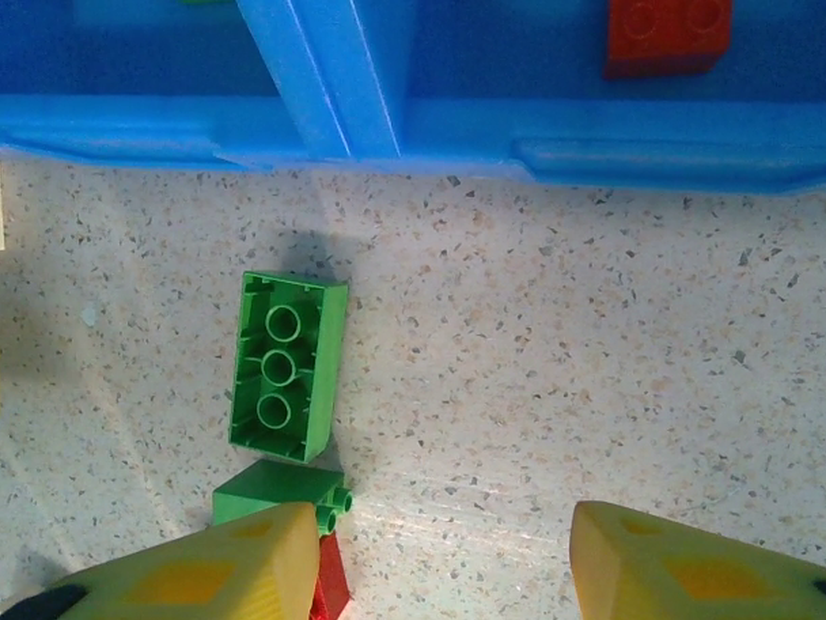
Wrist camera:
Input: A crop window is centered on the red lego seen at column 658, row 37. To re-center it on the long green lego seen at column 292, row 318, which way should it slide, left or right? Return JSON.
Output: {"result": "left"}
Input: With zero at the image's left edge, would a horizontal ruler reading at the small green lego seen at column 268, row 483 exceed one at the red lego seen at column 658, row 37? Return JSON.
Output: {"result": "no"}
Input: If the robot shifts sideways to the camera's right, does it go away from or toward the small green lego seen at column 268, row 483? Return JSON.
Output: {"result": "away from"}
